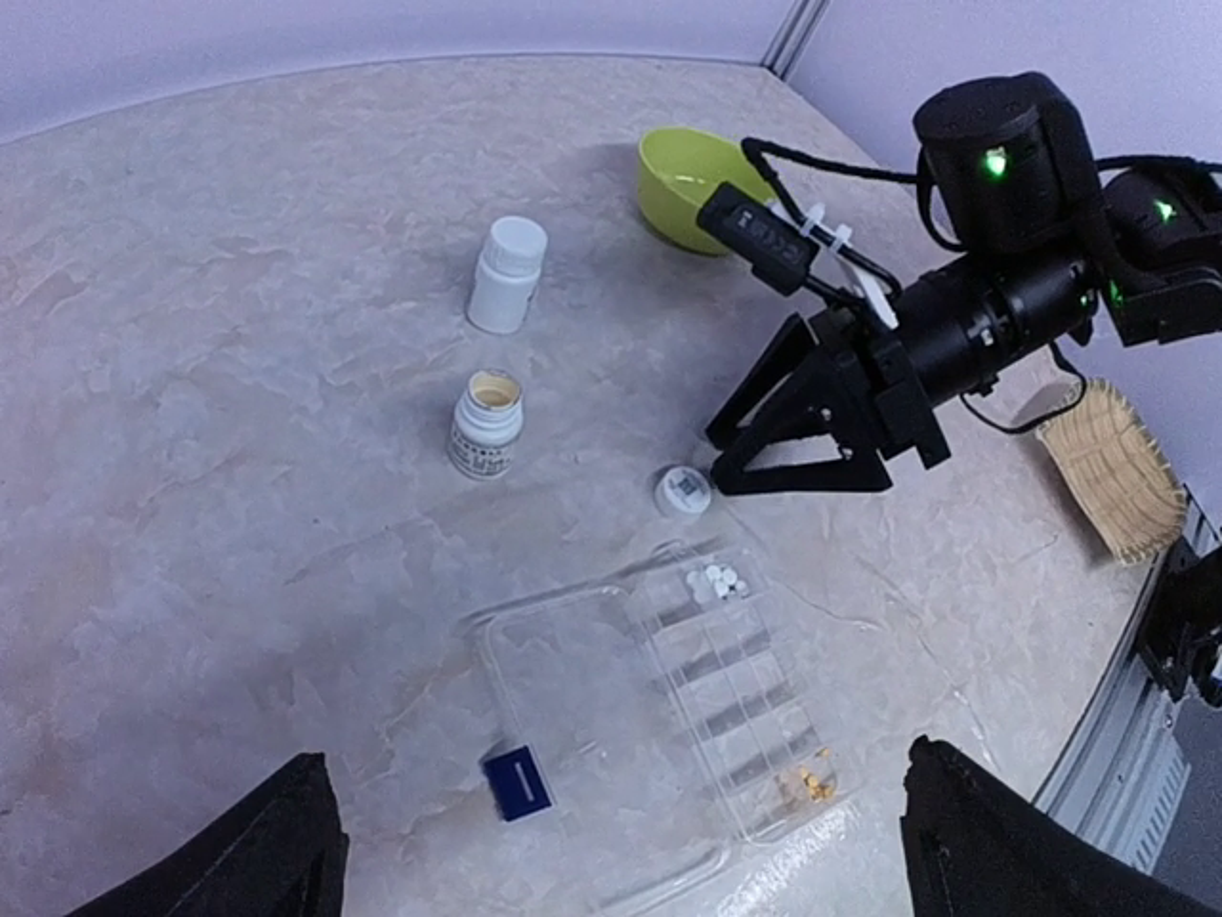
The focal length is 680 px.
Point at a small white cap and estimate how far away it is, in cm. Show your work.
Pixel: (516, 243)
Opposite edges: (487, 239), (542, 254)
Span in pixels = sqrt((542 - 487)^2 + (254 - 239)^2) = 57 px
Real span ≈ 2.8 cm
Distance from the camera = focal length * real span / span in pixels = 680 * 2.8 / 57 = 33.4 cm
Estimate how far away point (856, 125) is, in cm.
76.0
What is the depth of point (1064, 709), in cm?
34.0
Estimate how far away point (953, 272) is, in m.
0.276
